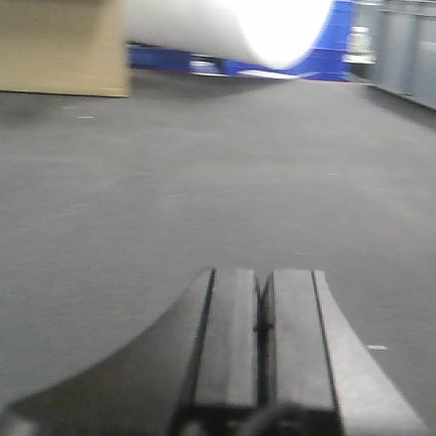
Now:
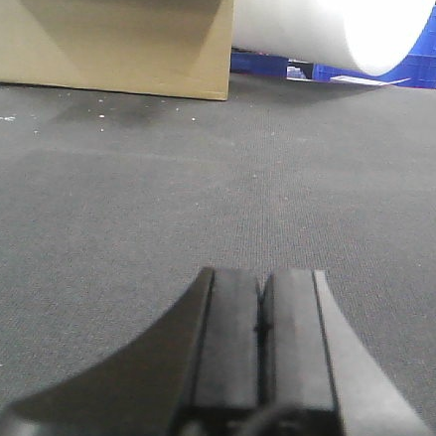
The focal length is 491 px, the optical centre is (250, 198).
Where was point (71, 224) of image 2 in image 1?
out of view
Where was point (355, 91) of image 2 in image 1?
[260, 85]
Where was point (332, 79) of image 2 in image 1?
[239, 74]
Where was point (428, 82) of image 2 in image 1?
[334, 75]
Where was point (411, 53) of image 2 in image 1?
[317, 46]
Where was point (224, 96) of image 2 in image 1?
[124, 93]
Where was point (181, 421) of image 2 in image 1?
on the gripper
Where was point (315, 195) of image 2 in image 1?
[207, 190]
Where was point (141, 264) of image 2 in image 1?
[4, 275]
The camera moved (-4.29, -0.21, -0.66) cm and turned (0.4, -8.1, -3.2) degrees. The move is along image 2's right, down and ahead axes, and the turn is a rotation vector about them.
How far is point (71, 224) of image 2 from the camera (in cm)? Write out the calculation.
Match in image 1: out of view, so can't triangulate
Depth ≈ 44.1 cm
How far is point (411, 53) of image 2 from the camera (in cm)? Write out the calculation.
Match in image 1: (317, 46)
Lens distortion: small
With the camera's turn undone = (317, 46) rotated by (-0.4, 8.1, 3.2) degrees = (398, 51)
Shift in x = 398 − 411 = -13 px
Pixels from centre = 398 − 250 = 148 px
Depth = (focal length × move right − pixels from centre × move ahead) / shift = (491 × (-4.29) − 148 × (-0.66)) / (-13) = (-2106.39 − (-97.68)) / (-13) = -2008.71 / (-13) = 154.5 cm
